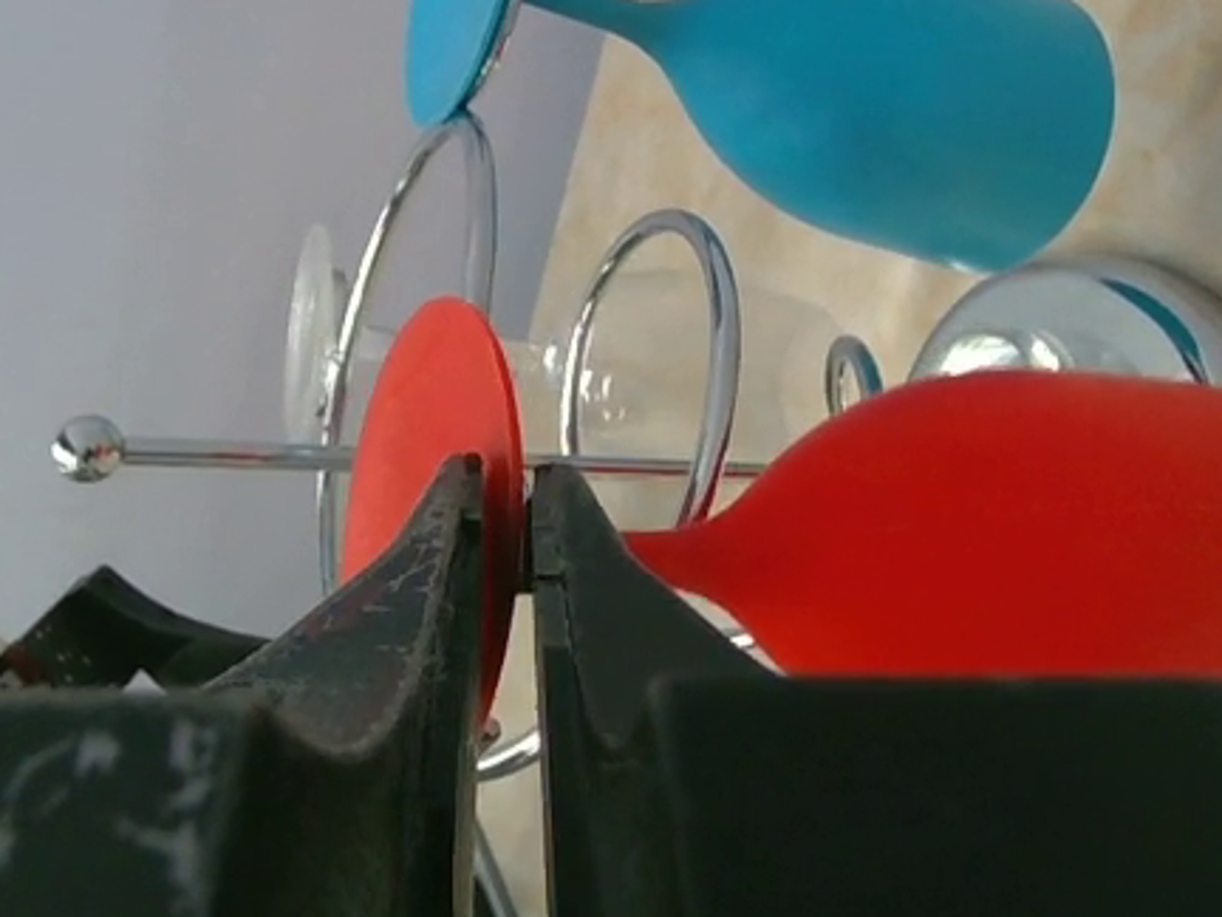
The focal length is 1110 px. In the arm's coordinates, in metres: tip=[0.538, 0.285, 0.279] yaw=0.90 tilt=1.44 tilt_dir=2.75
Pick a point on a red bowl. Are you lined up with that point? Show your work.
Red bowl: pixel (1059, 541)
Going straight down, the gripper lands at: (760, 492)
Offset right in the image: about 0.025 m
Offset up in the image: about -0.009 m
Image right, in the arm's axes = (cos(yaw), sin(yaw)) = (cos(0.90), sin(0.90)) = (0.622, 0.783)
Image up, in the arm's axes = (-sin(yaw), cos(yaw)) = (-0.783, 0.622)
Move = offset right * image right + offset up * image up = 0.025 * (0.622, 0.783) + (-0.009) * (-0.783, 0.622) = (0.023, 0.014) m
Goal = tip + move = (0.538, 0.285) + (0.023, 0.014) = (0.561, 0.299) m
Distance to move = sqrt(0.023^2 + 0.014^2) = 0.027 m
Lined up (within 0.02 m)? 0.027 >= 0.02, so no
